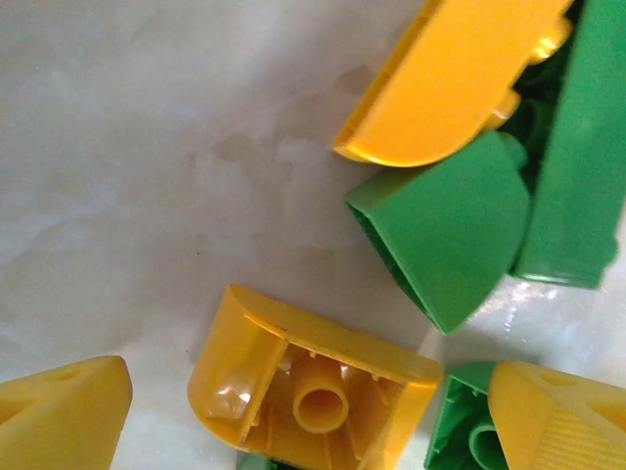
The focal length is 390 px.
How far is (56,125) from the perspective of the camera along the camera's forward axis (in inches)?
3.78

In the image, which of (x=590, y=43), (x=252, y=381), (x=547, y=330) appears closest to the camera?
(x=590, y=43)

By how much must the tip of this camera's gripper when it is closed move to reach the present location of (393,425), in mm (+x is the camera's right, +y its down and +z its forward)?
(21, 12, 1)

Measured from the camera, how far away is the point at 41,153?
9.7cm

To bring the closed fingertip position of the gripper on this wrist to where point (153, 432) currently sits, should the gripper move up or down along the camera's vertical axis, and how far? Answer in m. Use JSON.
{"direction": "down", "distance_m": 0.024}

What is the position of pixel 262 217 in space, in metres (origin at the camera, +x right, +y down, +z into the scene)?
(-0.012, -0.005, 0.104)

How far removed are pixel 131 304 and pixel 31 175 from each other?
0.042 metres

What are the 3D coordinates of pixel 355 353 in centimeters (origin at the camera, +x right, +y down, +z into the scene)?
(1.2, 2.8, 9.2)

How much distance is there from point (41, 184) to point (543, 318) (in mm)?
146

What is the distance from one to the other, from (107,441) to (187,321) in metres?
0.034

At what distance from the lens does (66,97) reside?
0.311 ft

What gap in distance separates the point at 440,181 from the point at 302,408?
0.062 m

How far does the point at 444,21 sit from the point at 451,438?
0.105m

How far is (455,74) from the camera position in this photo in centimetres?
6.9

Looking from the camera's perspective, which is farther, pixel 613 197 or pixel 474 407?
pixel 474 407

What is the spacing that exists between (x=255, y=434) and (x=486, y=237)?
0.069 m

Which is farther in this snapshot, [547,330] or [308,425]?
[547,330]

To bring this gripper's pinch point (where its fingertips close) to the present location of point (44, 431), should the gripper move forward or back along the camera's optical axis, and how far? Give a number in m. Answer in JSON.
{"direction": "back", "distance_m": 0.028}

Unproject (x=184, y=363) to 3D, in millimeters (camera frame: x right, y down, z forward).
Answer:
(-35, 36, 111)

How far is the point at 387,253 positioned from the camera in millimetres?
98

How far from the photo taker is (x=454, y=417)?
0.107 metres

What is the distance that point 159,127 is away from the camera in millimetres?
98

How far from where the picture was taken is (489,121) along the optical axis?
7.4 cm

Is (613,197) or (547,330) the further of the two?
(547,330)

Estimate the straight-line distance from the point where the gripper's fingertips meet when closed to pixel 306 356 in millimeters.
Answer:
5

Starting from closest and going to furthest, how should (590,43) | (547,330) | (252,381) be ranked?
(590,43)
(252,381)
(547,330)

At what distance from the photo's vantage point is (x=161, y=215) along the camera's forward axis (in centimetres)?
10.2
